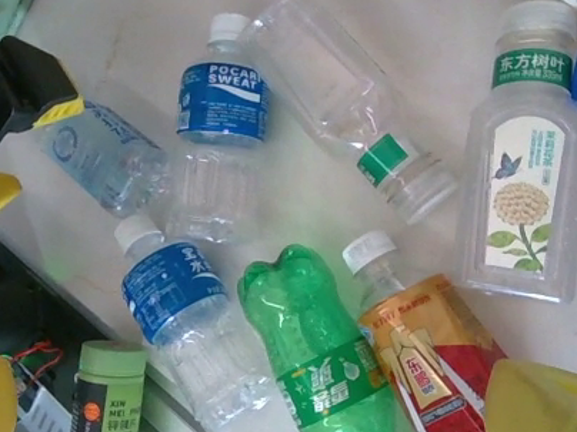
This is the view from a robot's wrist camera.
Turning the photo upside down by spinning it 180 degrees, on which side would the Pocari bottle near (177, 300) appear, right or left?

right

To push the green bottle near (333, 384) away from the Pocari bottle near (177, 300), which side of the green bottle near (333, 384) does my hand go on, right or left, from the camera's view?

left

